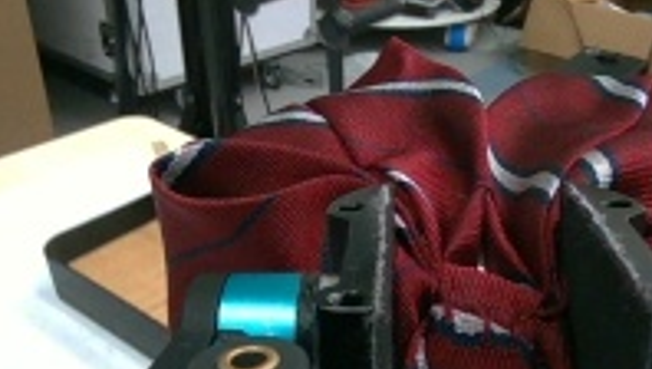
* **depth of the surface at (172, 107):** 202.4 cm.
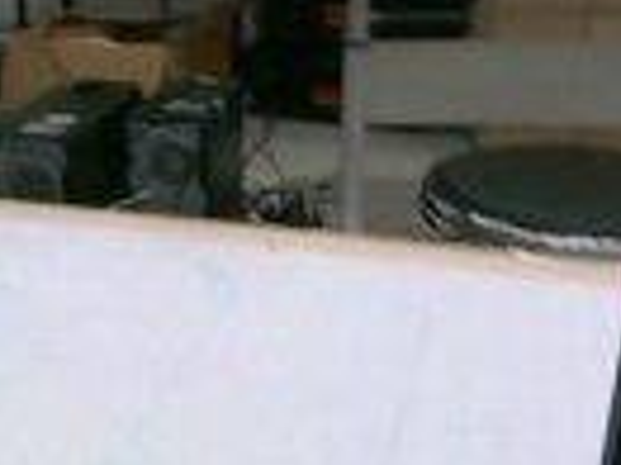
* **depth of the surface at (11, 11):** 343.7 cm.
